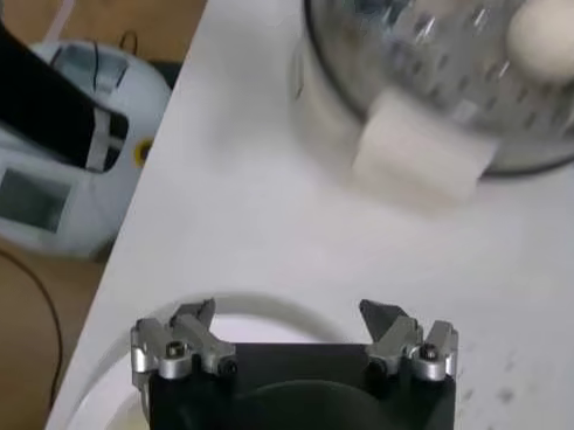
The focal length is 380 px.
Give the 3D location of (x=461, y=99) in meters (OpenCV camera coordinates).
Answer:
(0.145, -0.096, 0.324)

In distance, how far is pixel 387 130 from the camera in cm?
25.4

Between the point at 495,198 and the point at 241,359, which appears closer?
the point at 241,359

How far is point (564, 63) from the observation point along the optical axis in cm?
31.3

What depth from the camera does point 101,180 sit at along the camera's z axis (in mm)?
912

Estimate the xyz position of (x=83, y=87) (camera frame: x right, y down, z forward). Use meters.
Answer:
(-0.571, -0.358, 1.045)

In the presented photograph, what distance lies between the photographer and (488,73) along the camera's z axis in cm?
33.3

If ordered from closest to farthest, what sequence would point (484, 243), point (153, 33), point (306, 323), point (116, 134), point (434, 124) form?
1. point (434, 124)
2. point (306, 323)
3. point (484, 243)
4. point (116, 134)
5. point (153, 33)

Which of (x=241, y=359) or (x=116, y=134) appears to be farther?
(x=116, y=134)

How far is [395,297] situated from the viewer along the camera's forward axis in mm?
424

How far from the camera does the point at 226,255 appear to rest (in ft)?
1.364

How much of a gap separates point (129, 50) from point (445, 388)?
56.51 inches

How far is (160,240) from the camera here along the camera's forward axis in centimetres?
41.2

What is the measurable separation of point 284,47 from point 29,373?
112.4cm

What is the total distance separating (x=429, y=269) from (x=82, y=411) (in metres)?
0.382

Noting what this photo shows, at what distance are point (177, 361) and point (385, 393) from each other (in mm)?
77

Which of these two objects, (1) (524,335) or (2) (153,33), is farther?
(2) (153,33)

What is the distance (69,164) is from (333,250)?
764mm

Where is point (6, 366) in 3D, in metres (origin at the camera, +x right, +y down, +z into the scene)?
(-0.793, 0.428, 1.037)

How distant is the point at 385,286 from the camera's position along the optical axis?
1.397 ft

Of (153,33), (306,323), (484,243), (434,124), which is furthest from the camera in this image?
(153,33)

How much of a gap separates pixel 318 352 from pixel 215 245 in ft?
0.895

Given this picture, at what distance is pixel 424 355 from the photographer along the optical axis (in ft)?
0.499
